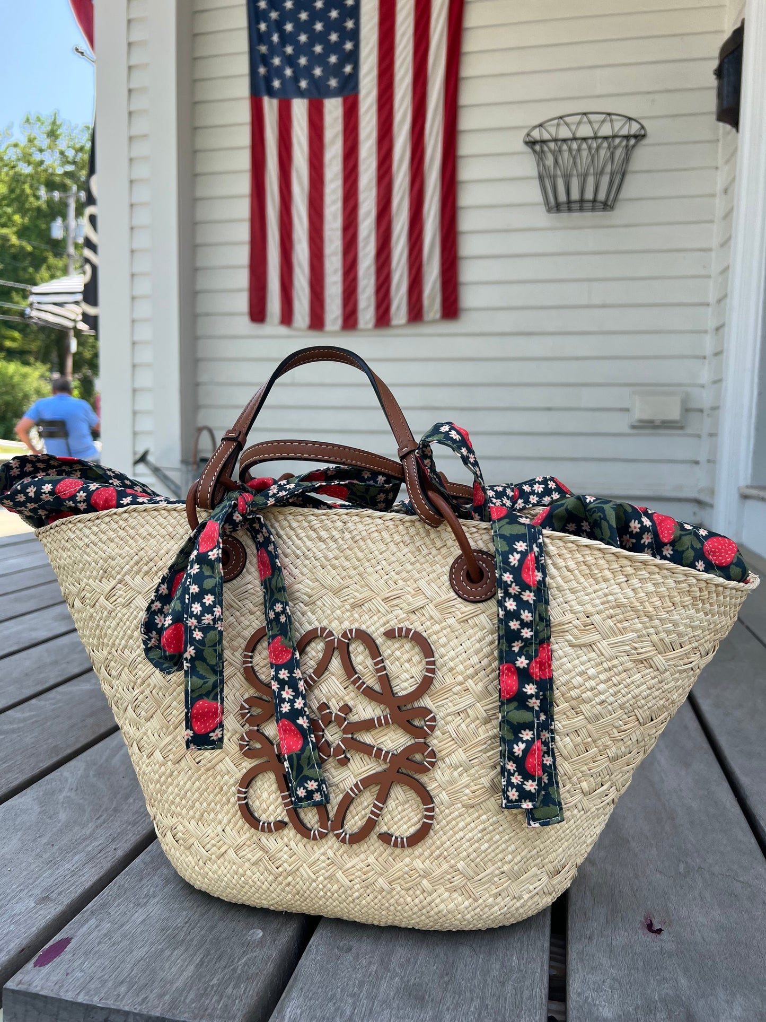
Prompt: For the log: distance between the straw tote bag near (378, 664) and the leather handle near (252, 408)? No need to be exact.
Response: 19 cm

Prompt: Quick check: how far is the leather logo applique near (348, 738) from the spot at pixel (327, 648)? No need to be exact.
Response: 6 cm

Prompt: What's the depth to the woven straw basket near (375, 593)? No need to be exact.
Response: 59 cm

